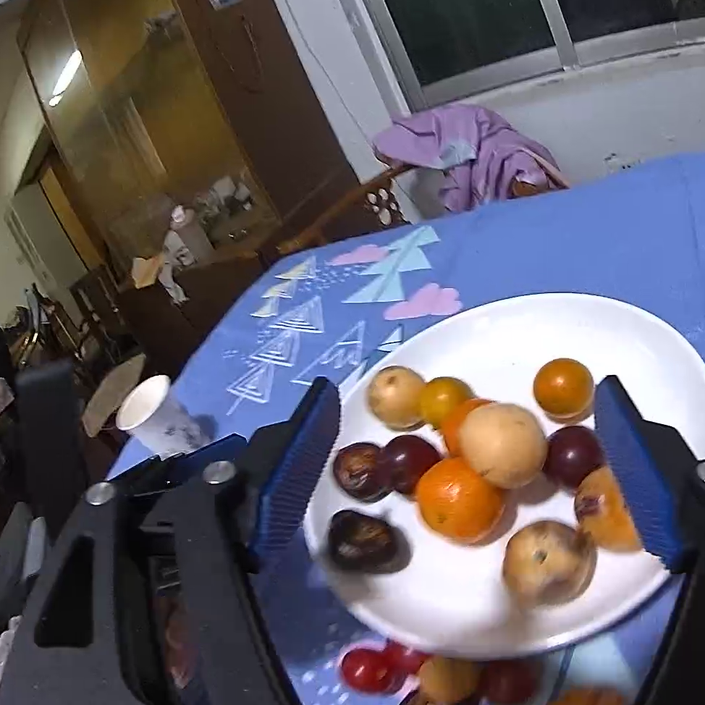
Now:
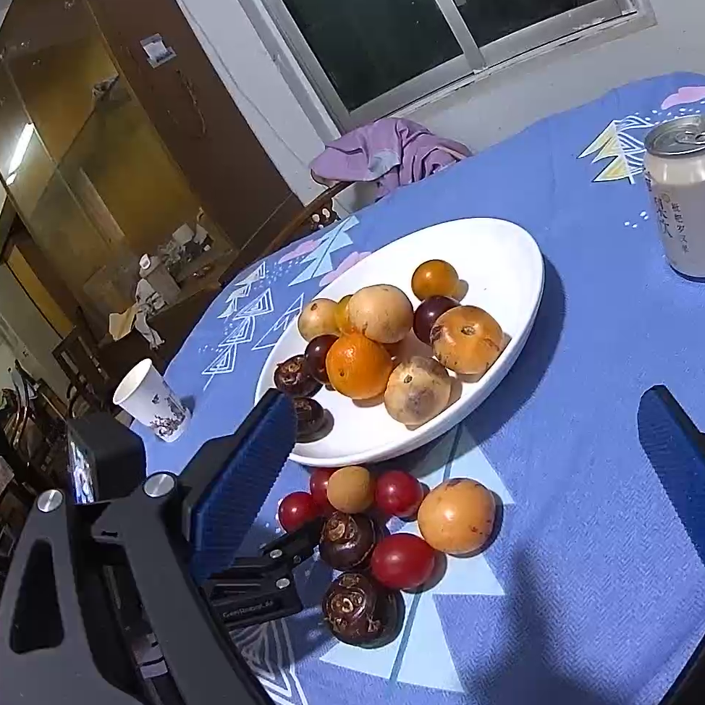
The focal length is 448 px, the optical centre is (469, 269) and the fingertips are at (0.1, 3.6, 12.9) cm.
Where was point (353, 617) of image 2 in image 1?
out of view
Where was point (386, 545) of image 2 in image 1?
out of view
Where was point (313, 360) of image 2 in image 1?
[393, 472]
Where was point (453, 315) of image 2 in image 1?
[608, 478]
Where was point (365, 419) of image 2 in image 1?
[457, 562]
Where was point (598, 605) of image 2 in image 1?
out of view
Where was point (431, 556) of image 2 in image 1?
out of view
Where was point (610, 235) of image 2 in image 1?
out of view
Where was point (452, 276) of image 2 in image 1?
[588, 387]
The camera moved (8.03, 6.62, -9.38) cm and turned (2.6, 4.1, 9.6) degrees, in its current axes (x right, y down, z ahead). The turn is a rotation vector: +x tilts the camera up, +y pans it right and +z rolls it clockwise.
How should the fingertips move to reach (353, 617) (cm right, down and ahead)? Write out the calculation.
Same point in image 1: out of view, so can't triangulate
Depth ≈ 16.2 cm
Right of the camera ≈ -5.6 cm
Down from the camera ≈ 16.8 cm
From the fingertips = (right, down, depth) - fingertips = (-5.6, 16.8, 16.2) - (0.1, 3.6, 12.9) = (-5.7, 13.2, 3.3) cm
Between the fingers? no
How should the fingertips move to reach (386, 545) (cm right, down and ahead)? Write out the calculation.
Same point in image 1: out of view, so can't triangulate
Depth ≈ 18.6 cm
Right of the camera ≈ -4.1 cm
Down from the camera ≈ 13.5 cm
From the fingertips = (right, down, depth) - fingertips = (-4.1, 13.5, 18.6) - (0.1, 3.6, 12.9) = (-4.2, 9.9, 5.7) cm
Between the fingers? no
